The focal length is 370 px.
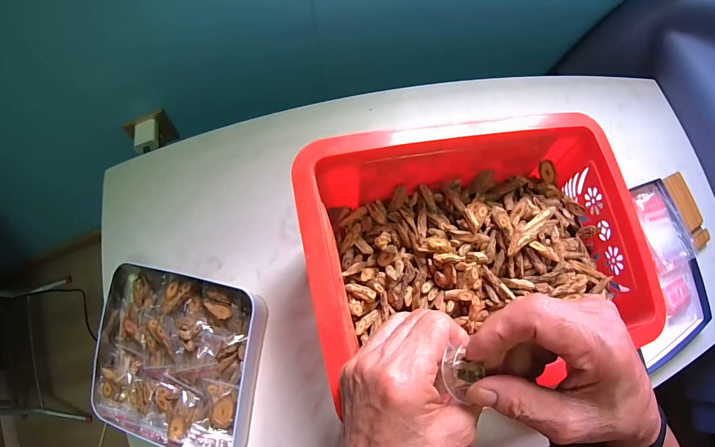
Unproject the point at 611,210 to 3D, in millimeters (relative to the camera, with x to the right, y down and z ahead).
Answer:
(243, -18, 293)

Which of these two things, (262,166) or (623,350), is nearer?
(623,350)

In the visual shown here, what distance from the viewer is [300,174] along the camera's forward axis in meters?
0.29

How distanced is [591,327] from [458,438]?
0.09 metres

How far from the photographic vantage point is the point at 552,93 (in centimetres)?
48.4

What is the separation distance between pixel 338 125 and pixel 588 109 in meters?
0.39

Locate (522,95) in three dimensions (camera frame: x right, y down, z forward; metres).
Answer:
(0.238, -0.193, 0.479)

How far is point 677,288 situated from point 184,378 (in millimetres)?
642

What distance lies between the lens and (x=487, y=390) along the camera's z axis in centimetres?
16.7

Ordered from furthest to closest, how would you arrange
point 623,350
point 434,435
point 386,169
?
point 386,169
point 434,435
point 623,350

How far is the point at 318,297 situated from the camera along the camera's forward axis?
0.26m

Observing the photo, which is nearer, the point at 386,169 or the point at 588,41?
the point at 386,169

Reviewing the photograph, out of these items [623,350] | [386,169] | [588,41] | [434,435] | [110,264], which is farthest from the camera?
[588,41]

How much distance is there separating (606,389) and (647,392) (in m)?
0.04

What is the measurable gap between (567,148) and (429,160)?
165 mm

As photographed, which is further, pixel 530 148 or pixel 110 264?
pixel 110 264

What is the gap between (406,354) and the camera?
17.8 centimetres

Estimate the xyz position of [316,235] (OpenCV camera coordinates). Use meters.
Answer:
(-0.030, 0.008, 0.270)

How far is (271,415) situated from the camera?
348mm

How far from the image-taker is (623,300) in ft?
0.94

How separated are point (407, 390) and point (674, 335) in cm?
45.8

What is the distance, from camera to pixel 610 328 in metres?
0.14

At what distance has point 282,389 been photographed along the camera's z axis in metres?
0.36
